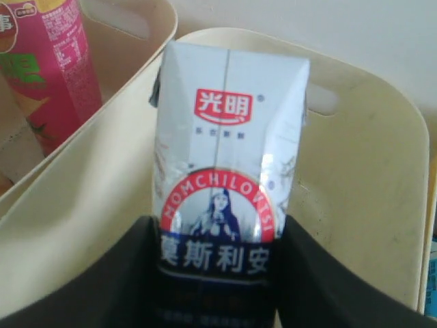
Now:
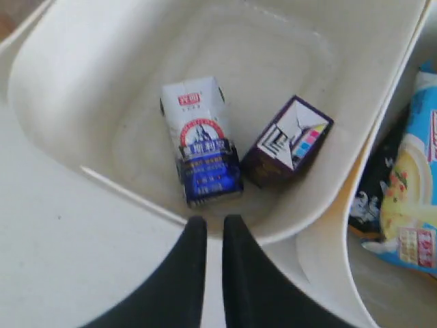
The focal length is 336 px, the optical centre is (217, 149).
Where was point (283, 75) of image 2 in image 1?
hidden
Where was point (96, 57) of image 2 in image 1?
[85, 219]
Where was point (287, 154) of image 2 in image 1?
out of view
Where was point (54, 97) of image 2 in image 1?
[29, 273]
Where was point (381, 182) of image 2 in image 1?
out of view
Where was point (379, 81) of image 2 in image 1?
[405, 267]
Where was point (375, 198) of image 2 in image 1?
out of view
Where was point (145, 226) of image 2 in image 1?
out of view
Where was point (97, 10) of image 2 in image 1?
[96, 174]
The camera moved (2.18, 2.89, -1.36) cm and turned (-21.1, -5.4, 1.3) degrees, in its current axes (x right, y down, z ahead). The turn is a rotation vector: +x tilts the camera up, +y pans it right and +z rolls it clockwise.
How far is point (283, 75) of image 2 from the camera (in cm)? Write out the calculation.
Same point in image 1: hidden, so can't triangulate
Estimated depth: about 32.3 cm
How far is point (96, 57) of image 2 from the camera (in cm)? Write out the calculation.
Same point in image 1: (85, 219)
Lens distortion: small
With the camera's turn undone = (85, 219) rotated by (21.1, 5.4, -1.3) degrees = (122, 96)
Parallax in y = 96 - 57 = 39 px
Pixels from centre = 96 - 149 = -53 px
Depth = (focal length * move down - pixels from centre * move ahead) / parallax = (336 * 2.89 - (-53) * (-1.36)) / 39 = (971.04 - 72.08) / 39 = 898.96 / 39 = 23.1 cm
